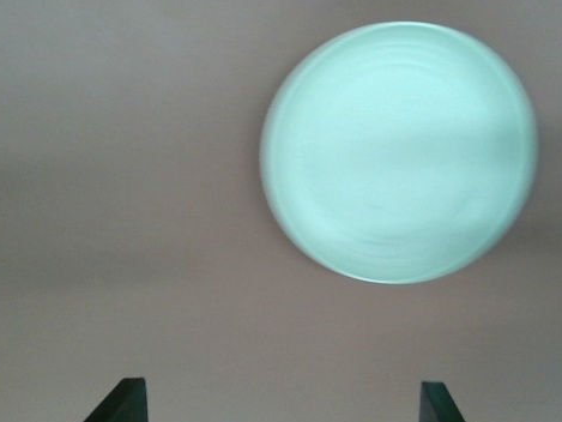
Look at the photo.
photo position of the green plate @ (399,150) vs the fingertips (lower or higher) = higher
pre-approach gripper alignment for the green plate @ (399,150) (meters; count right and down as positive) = +0.09, -0.09
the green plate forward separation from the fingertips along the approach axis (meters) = 0.26
